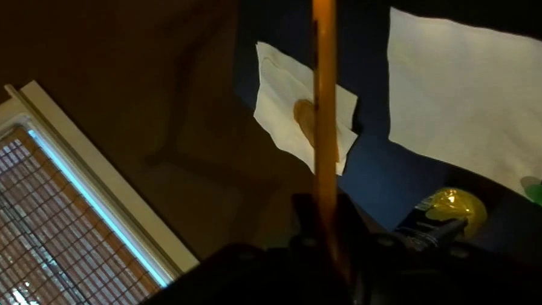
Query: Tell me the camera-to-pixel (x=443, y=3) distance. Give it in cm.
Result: 38 cm
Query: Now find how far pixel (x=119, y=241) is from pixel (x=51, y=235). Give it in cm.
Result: 18 cm
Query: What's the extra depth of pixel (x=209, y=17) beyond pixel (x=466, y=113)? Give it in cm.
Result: 87 cm
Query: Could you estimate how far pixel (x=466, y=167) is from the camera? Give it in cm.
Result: 49 cm
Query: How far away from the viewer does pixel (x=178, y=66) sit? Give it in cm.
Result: 125 cm
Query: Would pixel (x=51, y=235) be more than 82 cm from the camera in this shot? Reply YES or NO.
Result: YES
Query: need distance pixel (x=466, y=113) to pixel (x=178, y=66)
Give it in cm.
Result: 95 cm
